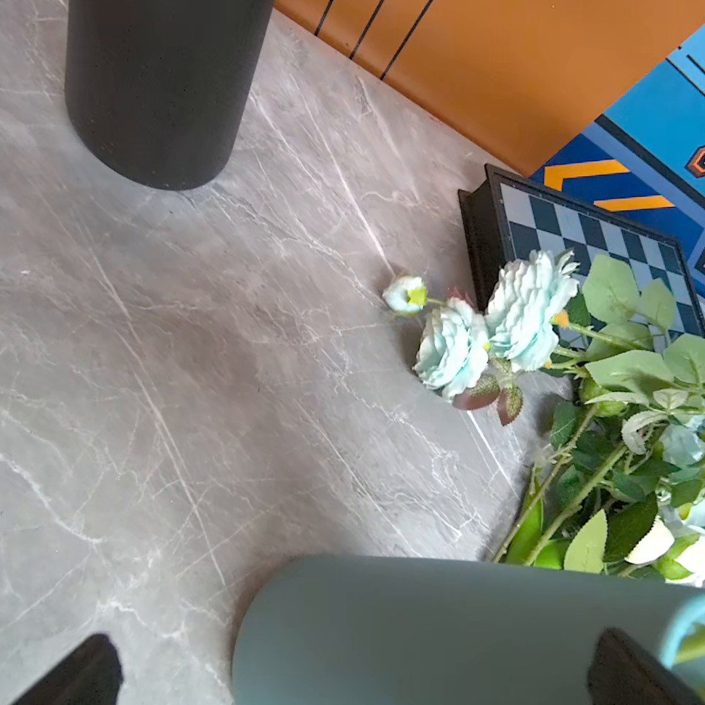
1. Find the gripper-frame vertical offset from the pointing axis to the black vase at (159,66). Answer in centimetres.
up: 10.9
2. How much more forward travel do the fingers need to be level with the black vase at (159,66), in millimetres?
216
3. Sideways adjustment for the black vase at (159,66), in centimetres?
left: 9.8
